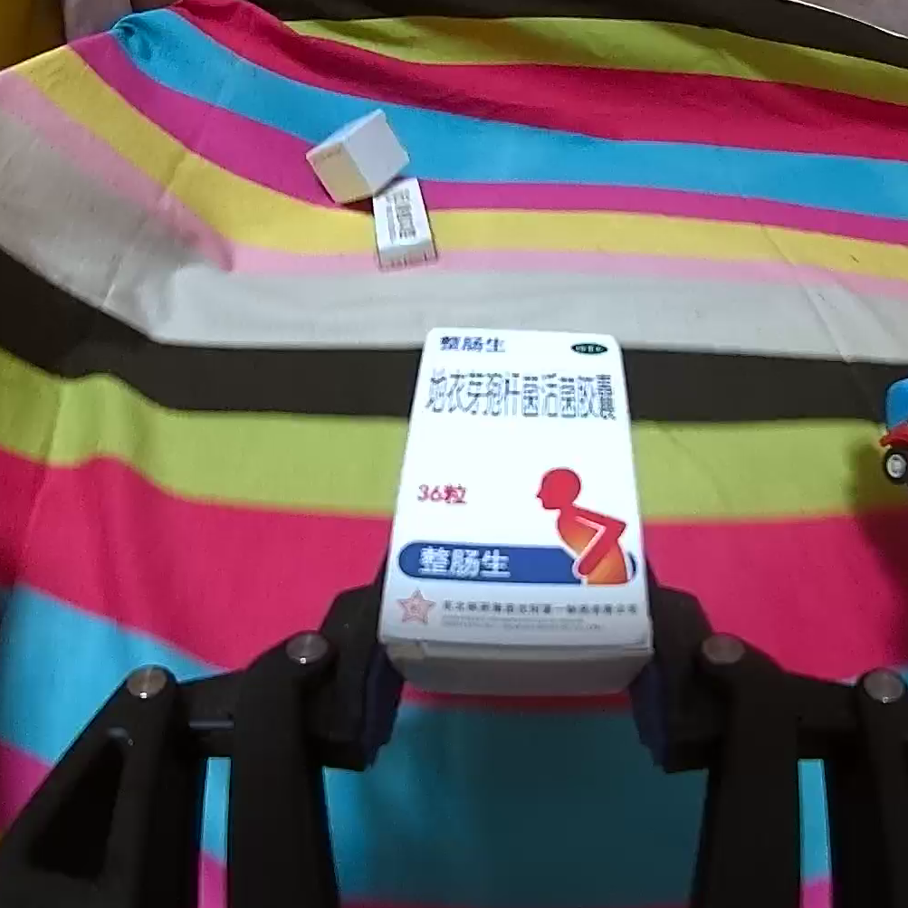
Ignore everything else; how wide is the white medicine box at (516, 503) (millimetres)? I'd put it at 46 mm.
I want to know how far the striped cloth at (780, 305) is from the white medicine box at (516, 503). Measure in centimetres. I get 22.6 cm.
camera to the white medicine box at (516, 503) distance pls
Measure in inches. Depth: 4.1 in.
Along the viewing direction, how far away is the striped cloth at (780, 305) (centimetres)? The striped cloth at (780, 305) sits about 26.6 cm away.
